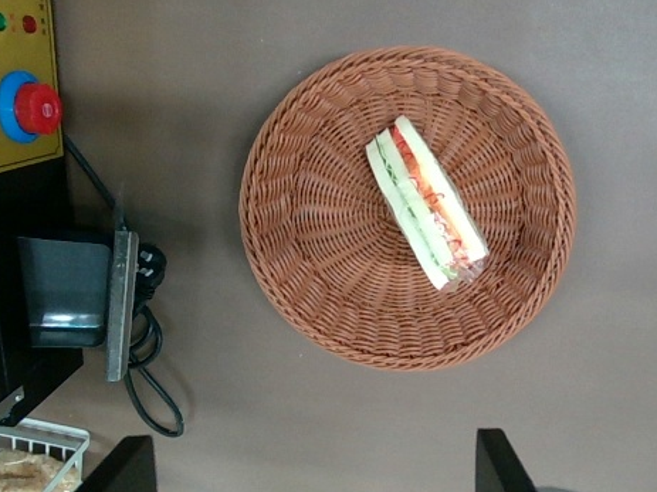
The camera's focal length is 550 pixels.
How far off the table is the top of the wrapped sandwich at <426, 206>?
130 mm.
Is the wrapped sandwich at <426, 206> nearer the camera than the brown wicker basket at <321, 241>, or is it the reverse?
The wrapped sandwich.
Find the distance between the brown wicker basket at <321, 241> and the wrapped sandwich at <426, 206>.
142 mm.
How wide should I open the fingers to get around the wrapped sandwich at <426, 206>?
53 mm.
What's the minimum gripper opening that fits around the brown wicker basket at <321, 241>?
290 mm.
